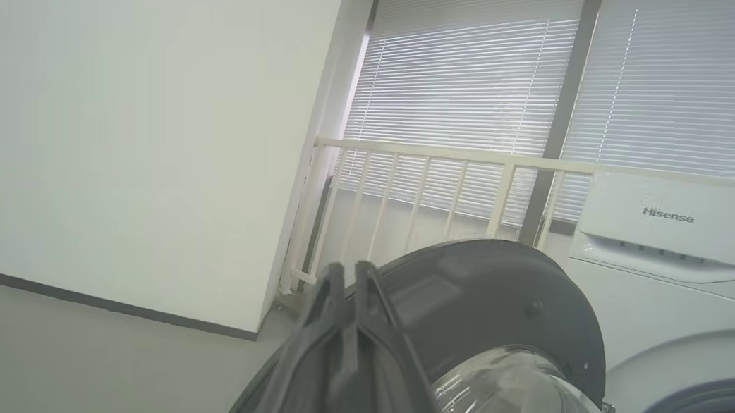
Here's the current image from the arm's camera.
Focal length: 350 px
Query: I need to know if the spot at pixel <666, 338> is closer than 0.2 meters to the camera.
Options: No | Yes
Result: No
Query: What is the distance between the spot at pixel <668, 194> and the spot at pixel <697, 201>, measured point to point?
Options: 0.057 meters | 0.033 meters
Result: 0.033 meters
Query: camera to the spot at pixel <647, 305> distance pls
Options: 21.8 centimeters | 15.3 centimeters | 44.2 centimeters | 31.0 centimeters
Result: 44.2 centimeters
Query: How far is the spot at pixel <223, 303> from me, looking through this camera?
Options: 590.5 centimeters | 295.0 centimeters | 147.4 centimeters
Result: 147.4 centimeters
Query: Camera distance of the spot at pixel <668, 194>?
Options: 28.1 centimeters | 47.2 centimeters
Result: 47.2 centimeters
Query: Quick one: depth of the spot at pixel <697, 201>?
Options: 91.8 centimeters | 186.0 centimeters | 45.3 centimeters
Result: 45.3 centimeters
